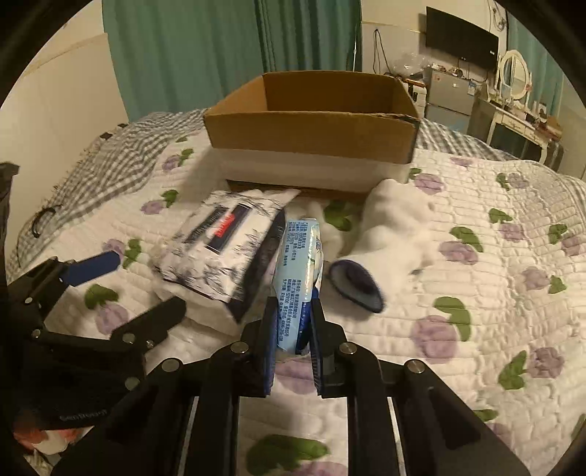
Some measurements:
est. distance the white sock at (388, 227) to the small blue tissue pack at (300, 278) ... 101 mm
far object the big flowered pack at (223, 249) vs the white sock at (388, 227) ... the white sock
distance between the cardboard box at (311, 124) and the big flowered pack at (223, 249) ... 124 mm
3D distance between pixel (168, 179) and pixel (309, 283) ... 324 mm
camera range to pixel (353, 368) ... 67 mm
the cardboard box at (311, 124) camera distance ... 171 mm
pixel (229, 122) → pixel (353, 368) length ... 213 mm
